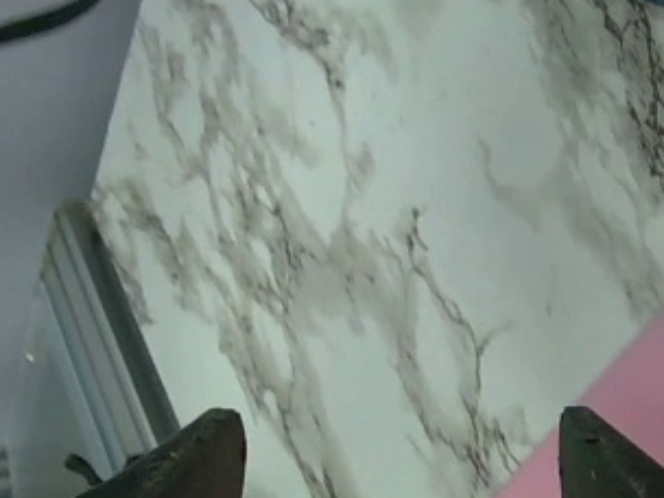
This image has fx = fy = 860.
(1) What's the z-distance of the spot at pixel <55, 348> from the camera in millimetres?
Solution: 637 millimetres
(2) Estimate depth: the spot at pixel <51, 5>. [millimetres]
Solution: 503 millimetres
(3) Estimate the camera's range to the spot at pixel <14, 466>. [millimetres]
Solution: 749 millimetres
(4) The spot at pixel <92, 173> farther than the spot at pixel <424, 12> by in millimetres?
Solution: 316 millimetres
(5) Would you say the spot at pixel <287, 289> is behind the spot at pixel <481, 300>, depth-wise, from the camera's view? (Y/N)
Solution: Y
